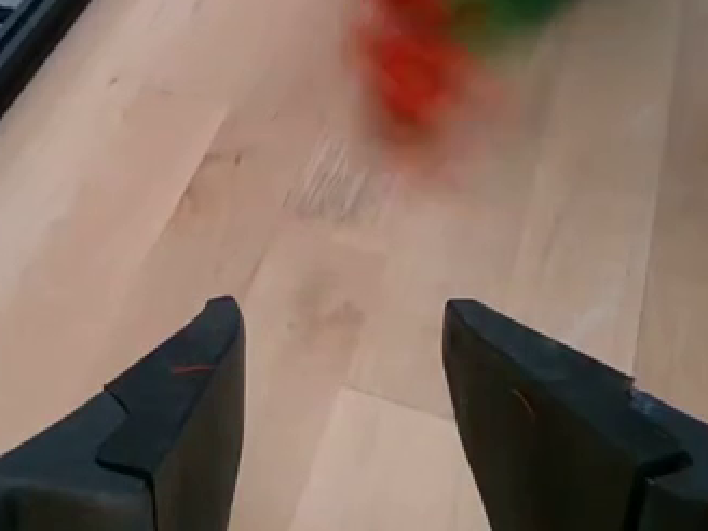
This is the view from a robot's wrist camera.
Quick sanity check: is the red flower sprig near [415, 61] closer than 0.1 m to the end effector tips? nope
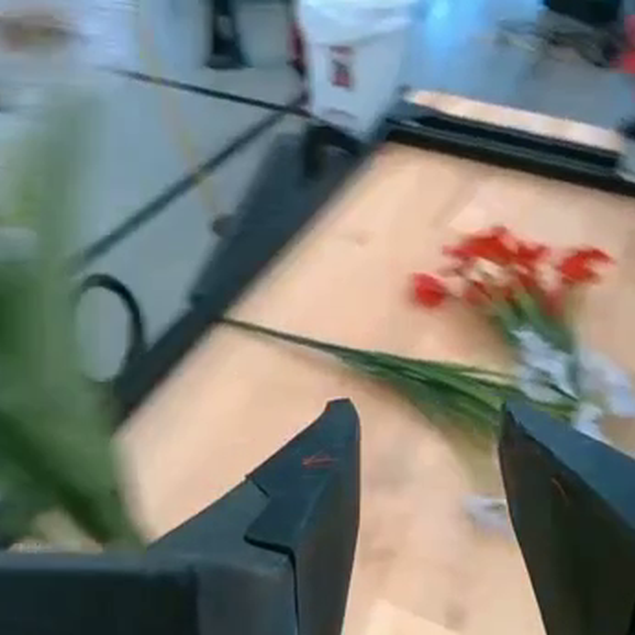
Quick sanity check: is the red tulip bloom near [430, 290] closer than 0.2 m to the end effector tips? nope
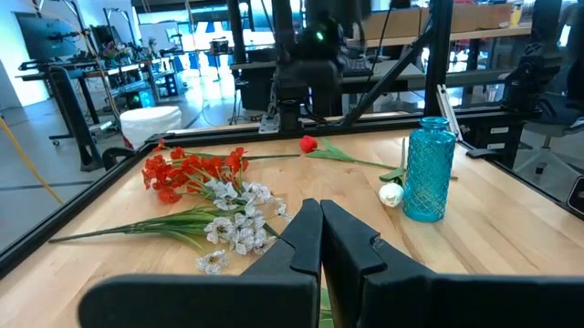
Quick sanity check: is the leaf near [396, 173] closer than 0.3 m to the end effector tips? nope
